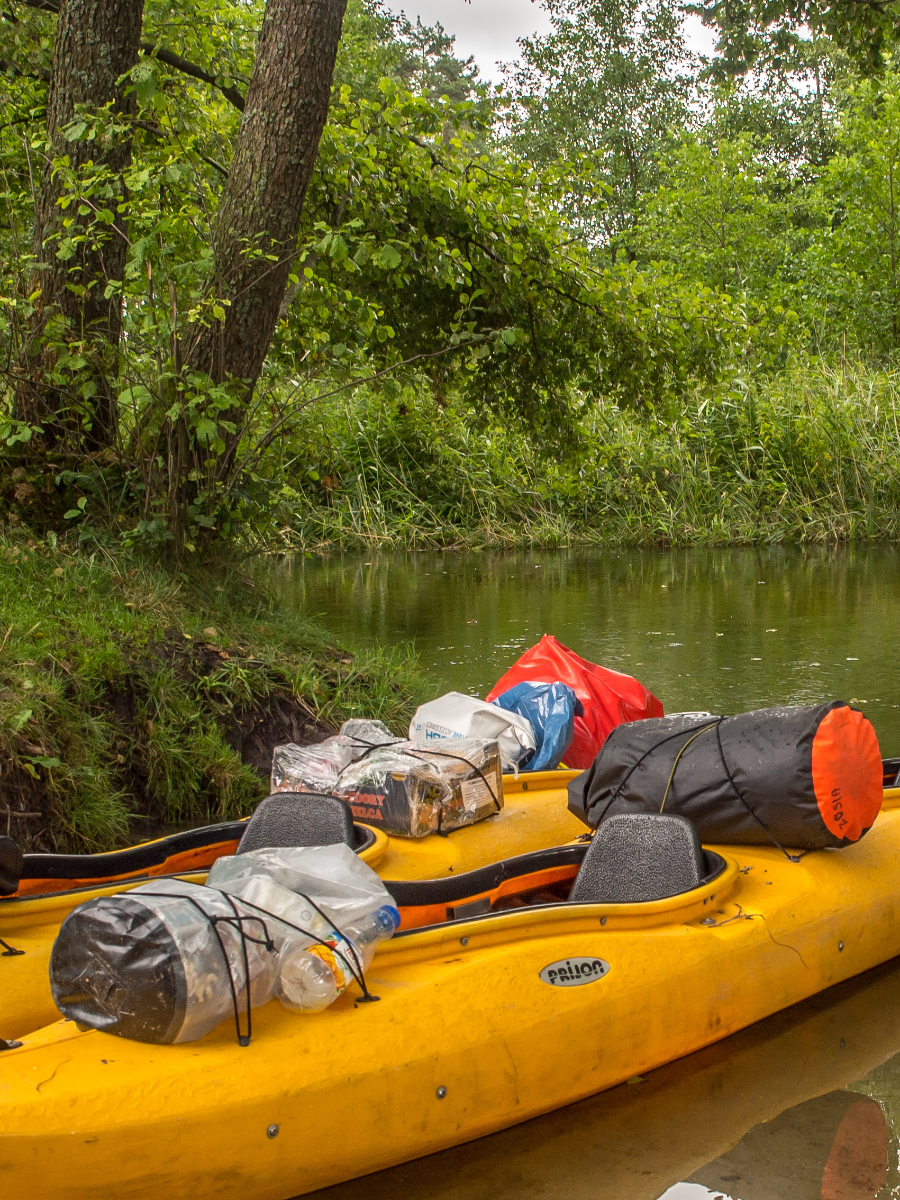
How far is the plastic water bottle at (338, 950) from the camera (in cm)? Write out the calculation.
Edges: (380, 906), (322, 1009)
Physical size ≈ 30.2 cm
Size in the image = √((380 - 322)² + (1009 - 906)²) = 118 px
Focal length ≈ 1560 px
Depth = focal length · physical size / size in the image = 1560 · 30.2 / 118 = 399.3 cm
